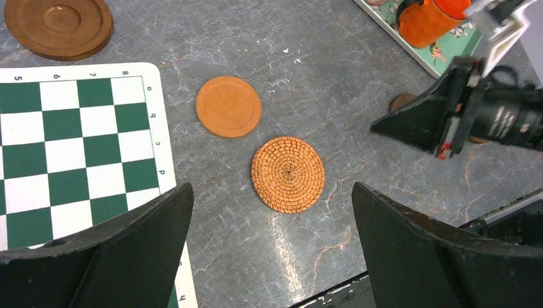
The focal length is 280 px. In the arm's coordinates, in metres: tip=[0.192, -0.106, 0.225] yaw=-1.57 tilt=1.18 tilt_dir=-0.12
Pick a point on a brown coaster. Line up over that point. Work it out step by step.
Brown coaster: at (287, 168)
Where the gripper would land: (225, 215)
Offset right in the image ~ 0.083 m
Offset up in the image ~ 0.065 m
Image right, in the arm's axes = (cos(yaw), sin(yaw)) = (cos(-1.57), sin(-1.57)) = (0.001, -1.000)
Image up, in the arm's axes = (-sin(yaw), cos(yaw)) = (1.000, 0.001)
Move = offset right * image right + offset up * image up = 0.083 * (0.001, -1.000) + 0.065 * (1.000, 0.001) = (0.065, -0.083) m
New position = tip + move = (0.192, -0.106) + (0.065, -0.083) = (0.257, -0.189) m
Distance to move = sqrt(0.065**2 + (-0.083)**2) = 0.105 m
Lined up before moving (within 0.02 m)? 0.105 >= 0.02, so no
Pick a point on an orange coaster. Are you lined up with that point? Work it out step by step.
Orange coaster: at (228, 108)
Where the gripper would land: (225, 215)
Offset right in the image ~ -0.003 m
Offset up in the image ~ 0.143 m
Image right, in the arm's axes = (cos(yaw), sin(yaw)) = (cos(-1.57), sin(-1.57)) = (0.001, -1.000)
Image up, in the arm's axes = (-sin(yaw), cos(yaw)) = (1.000, 0.001)
Move = offset right * image right + offset up * image up = -0.003 * (0.001, -1.000) + 0.143 * (1.000, 0.001) = (0.143, 0.003) m
New position = tip + move = (0.192, -0.106) + (0.143, 0.003) = (0.335, -0.103) m
Distance to move = sqrt(0.143**2 + 0.003**2) = 0.143 m
Lined up (within 0.02 m)? 0.143 >= 0.02, so no
